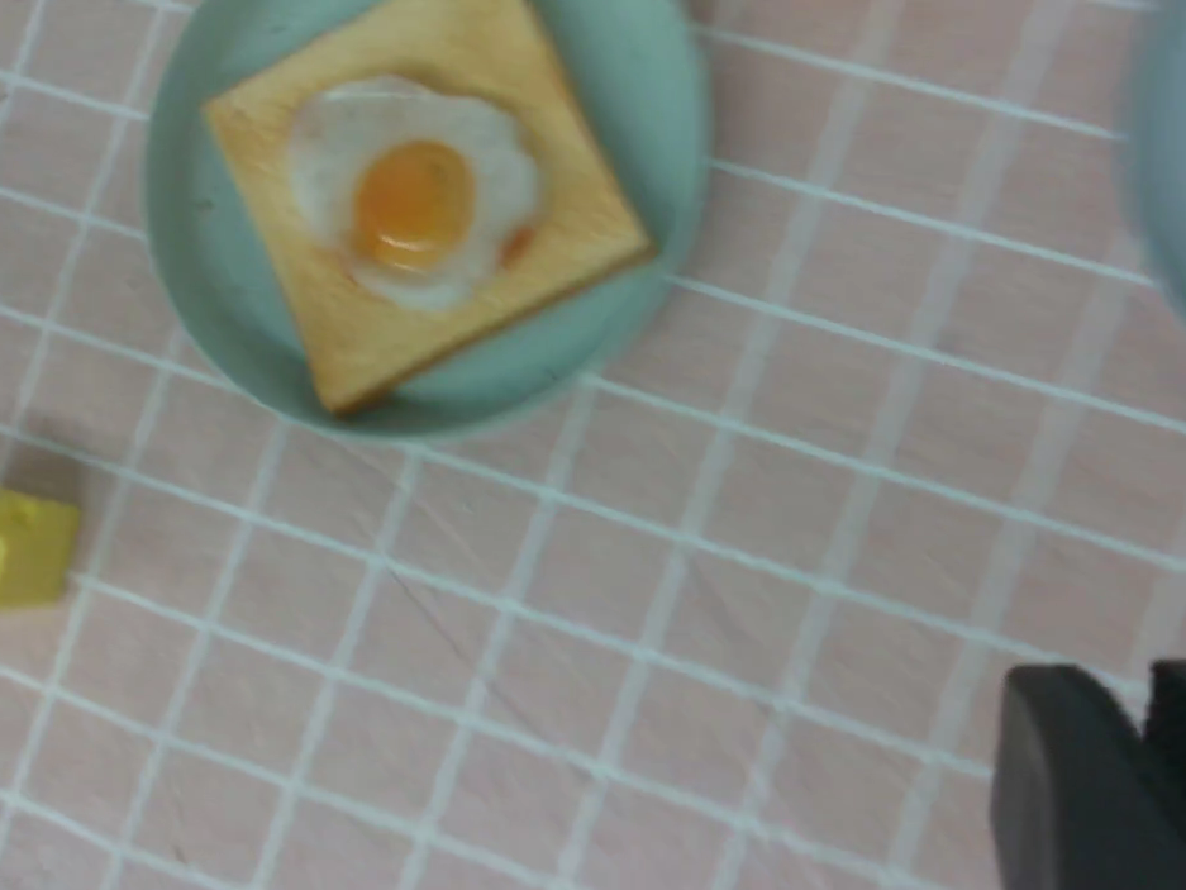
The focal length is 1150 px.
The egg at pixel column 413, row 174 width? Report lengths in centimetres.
My estimate is 8.7 cm.
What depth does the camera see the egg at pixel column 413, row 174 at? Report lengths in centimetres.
About 36.9 cm from the camera.
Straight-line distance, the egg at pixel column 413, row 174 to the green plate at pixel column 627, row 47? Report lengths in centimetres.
It comes to 8.3 cm.
